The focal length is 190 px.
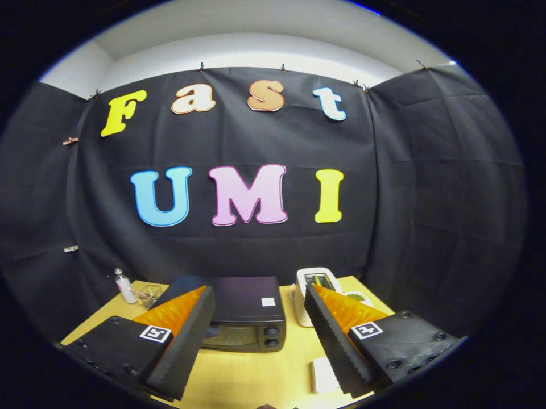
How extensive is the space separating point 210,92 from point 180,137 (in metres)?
0.355

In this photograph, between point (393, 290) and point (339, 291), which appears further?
point (393, 290)

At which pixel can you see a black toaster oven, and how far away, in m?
(243, 318), 0.320 m

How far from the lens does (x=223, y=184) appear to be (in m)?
0.828

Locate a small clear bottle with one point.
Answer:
(126,287)

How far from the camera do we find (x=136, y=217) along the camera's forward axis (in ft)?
2.417

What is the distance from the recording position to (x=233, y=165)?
84.2 cm

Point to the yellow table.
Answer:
(245,377)

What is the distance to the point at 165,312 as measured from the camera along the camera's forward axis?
0.083 metres

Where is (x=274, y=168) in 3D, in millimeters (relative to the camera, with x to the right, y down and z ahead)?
(9, -199, 880)

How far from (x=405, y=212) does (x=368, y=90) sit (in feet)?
3.471

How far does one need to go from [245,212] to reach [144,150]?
2.054 ft

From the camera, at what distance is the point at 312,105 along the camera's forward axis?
94.7 cm

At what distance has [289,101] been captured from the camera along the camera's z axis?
0.916 metres

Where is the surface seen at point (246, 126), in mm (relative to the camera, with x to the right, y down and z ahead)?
(-124, -448, 853)

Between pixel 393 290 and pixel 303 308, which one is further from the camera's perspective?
pixel 393 290

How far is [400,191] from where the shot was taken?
0.939 m

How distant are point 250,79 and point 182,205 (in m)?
0.911

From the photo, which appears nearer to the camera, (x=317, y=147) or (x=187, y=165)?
(x=187, y=165)

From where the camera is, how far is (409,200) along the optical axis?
89.6cm

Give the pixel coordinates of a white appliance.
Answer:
(298, 297)

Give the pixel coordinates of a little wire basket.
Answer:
(150, 294)
